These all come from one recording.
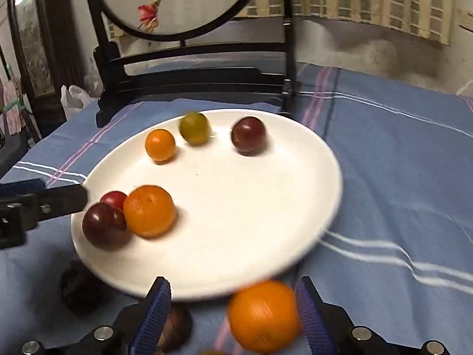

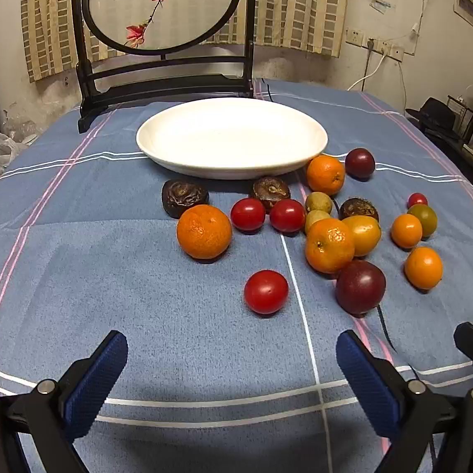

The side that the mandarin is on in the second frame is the right.
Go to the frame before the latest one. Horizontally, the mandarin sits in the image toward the left.
